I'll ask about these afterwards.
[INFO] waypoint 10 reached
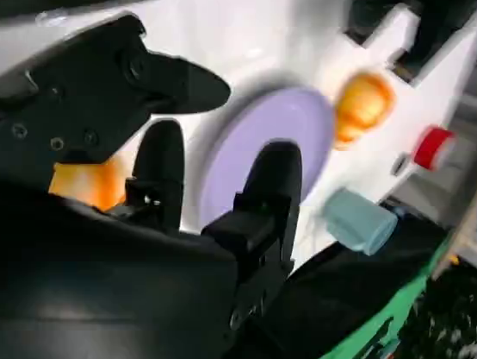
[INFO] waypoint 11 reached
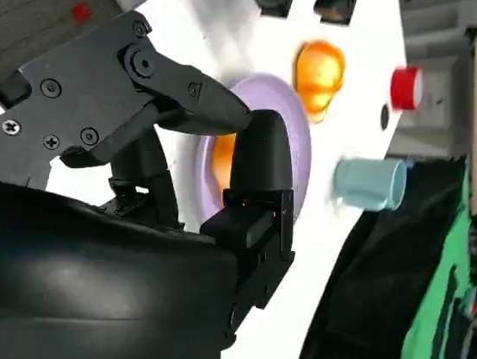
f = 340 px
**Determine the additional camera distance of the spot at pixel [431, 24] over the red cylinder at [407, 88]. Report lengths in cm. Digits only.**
123.9

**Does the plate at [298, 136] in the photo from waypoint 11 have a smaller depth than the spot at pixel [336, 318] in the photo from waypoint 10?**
Yes

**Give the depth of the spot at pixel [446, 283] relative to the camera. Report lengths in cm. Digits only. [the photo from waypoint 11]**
102.3

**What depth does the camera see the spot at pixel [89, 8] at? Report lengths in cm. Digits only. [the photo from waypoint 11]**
87.6

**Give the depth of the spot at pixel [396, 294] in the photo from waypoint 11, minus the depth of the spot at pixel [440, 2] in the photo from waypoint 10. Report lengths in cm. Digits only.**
64.8

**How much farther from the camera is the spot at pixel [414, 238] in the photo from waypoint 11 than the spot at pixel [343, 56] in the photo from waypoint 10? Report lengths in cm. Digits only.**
61.3

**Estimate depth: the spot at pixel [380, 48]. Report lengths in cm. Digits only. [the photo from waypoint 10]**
43.5

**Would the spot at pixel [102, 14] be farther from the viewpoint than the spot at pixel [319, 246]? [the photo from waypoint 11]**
Yes

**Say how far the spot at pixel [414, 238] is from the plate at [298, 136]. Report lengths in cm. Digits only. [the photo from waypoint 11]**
77.1

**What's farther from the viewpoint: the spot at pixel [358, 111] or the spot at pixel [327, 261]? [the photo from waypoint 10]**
spot at pixel [327, 261]

